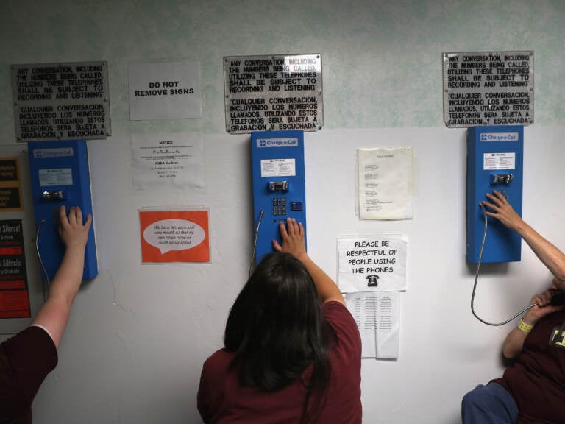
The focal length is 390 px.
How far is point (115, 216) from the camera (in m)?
1.654
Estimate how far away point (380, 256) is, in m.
1.658
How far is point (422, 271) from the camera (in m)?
1.673
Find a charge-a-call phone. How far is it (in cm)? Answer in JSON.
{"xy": [58, 191], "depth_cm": 152.0}
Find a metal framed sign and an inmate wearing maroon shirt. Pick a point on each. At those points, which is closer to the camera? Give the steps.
Metal framed sign: at (61, 101), depth ≈ 162.8 cm
Inmate wearing maroon shirt: at (292, 397), depth ≈ 103.1 cm
Compare the depths: 103.1 < 162.8
Answer: inmate wearing maroon shirt
